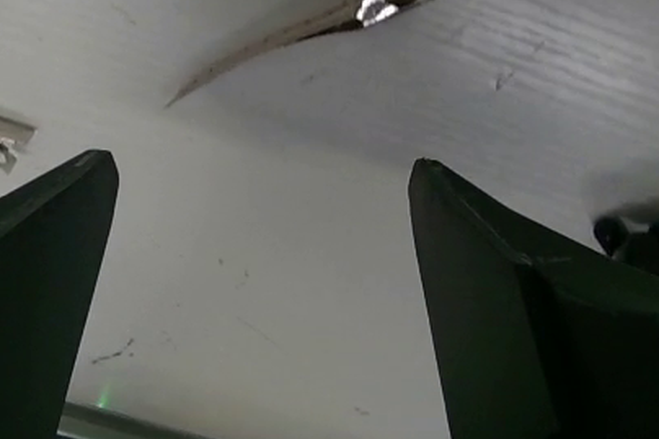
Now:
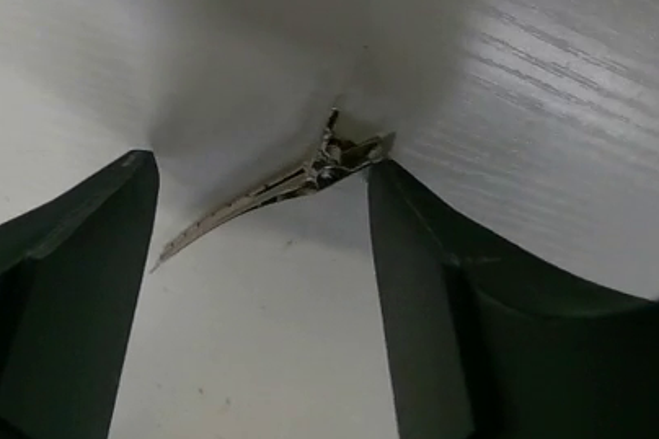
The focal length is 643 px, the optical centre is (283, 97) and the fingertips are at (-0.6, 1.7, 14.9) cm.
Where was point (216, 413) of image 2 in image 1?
[234, 288]
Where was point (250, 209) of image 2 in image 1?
[284, 44]
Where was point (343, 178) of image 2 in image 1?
[390, 16]
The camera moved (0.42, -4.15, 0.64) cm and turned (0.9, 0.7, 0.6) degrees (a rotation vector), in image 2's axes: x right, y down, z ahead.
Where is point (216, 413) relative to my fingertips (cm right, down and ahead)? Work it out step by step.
In image 1: (234, 288)
Lens distortion: small
With the camera's turn undone = (234, 288) rotated by (-0.9, -0.7, -0.6) degrees = (228, 300)
Disparity in y = 300 - 413 = -113 px
Pixels from centre = 300 - 97 = 203 px
Depth = (focal length × move down - pixels from centre × move ahead) / disparity = (643 × (-4.15) - 203 × 0.64) / (-113) = (-2668.45 - 129.92) / (-113) = -2798.37 / (-113) = 24.8 cm
Right of the camera = (x - centre x) × depth / focal length = (216 - 283) × 24.8 / 643 = -2.6 cm
Down from the camera = (y - centre y) × depth / focal length = (413 - 97) × 24.8 / 643 = 12.2 cm
From the fingertips = (right, down, depth) - fingertips = (-2.6, 12.2, 24.8) - (-0.6, 1.7, 14.9) = (-2.0, 10.5, 9.9) cm
Between the fingers? no
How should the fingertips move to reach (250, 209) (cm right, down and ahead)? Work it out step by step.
In image 1: (284, 44)
Lens distortion: small
With the camera's turn undone = (284, 44) rotated by (-0.9, -0.7, -0.6) degrees = (276, 54)
Disparity in y = 54 - 209 = -155 px
Pixels from centre = 54 - 97 = -43 px
Depth = (focal length × move down - pixels from centre × move ahead) / disparity = (643 × (-4.15) - (-43) × 0.64) / (-155) = (-2668.45 - (-27.52)) / (-155) = -2640.93 / (-155) = 17.0 cm
Right of the camera = (x - centre x) × depth / focal length = (250 - 283) × 17.0 / 643 = -0.9 cm
Down from the camera = (y - centre y) × depth / focal length = (209 - 97) × 17.0 / 643 = 3.0 cm
From the fingertips = (right, down, depth) - fingertips = (-0.9, 3.0, 17.0) - (-0.6, 1.7, 14.9) = (-0.3, 1.3, 2.1) cm
Between the fingers? no
